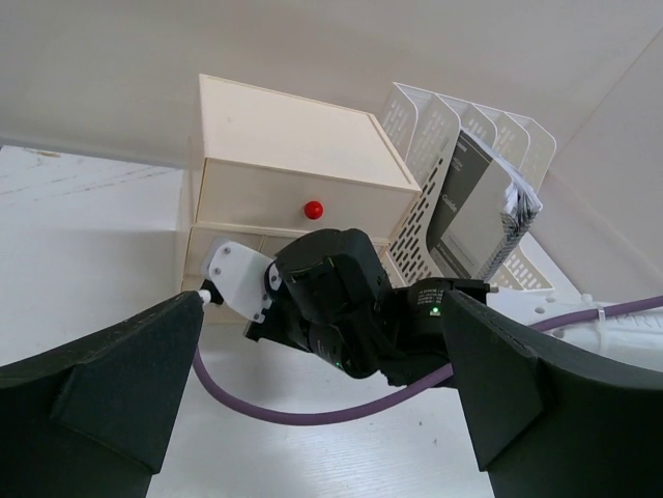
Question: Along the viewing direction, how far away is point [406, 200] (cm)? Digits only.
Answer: 44.2

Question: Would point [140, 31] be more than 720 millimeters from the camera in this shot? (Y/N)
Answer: N.

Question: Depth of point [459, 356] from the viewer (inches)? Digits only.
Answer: 5.1

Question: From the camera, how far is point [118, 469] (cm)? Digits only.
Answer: 9.5

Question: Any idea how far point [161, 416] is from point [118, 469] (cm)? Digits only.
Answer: 2.3

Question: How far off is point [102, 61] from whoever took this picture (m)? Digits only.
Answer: 0.582

